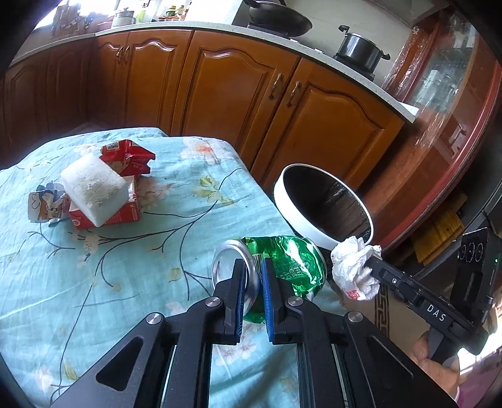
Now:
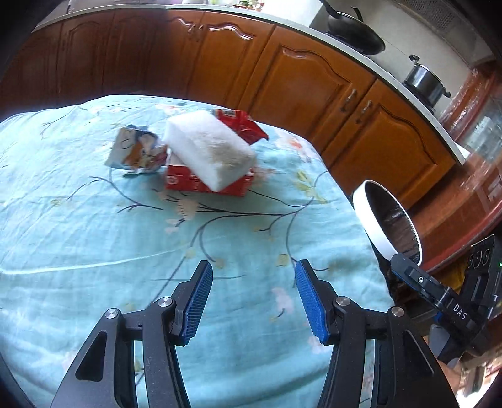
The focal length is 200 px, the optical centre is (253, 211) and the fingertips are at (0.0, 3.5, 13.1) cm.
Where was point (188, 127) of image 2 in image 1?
[73, 176]
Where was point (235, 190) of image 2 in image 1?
[127, 217]
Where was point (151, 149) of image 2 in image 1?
[52, 203]
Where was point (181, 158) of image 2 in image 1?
[75, 203]
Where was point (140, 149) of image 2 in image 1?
[46, 205]
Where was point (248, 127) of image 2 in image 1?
[132, 154]
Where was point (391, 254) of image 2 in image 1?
[326, 242]
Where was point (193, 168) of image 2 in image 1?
[82, 210]
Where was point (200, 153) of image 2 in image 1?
[79, 198]
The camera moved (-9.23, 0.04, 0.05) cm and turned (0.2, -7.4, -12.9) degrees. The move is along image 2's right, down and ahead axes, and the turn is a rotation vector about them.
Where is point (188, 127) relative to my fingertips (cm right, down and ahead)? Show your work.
Match in image 1: (73, 176)
Lens distortion: too large to triangulate
Depth by eye ≈ 15.3 cm
Right of the camera ≈ -5.5 cm
Down from the camera ≈ -7.2 cm
Offset = (right, down, depth) - fingertips = (-5.5, -7.2, 15.3) - (0.0, 3.5, 13.1) = (-5.5, -10.7, 2.2) cm
Is that point where the fingertips would close? no
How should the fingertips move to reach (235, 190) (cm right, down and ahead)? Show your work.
Match in image 1: (127, 217)
Lens distortion: too large to triangulate
Depth by eye ≈ 20.2 cm
Right of the camera = (x - centre x) * depth / focal length = (235 - 253) * 20.2 / 200 = -1.8 cm
Down from the camera = (y - centre y) * depth / focal length = (190 - 211) * 20.2 / 200 = -2.1 cm
Offset = (right, down, depth) - fingertips = (-1.8, -2.1, 20.2) - (0.0, 3.5, 13.1) = (-1.8, -5.6, 7.1) cm
Is that point where the fingertips would close? no
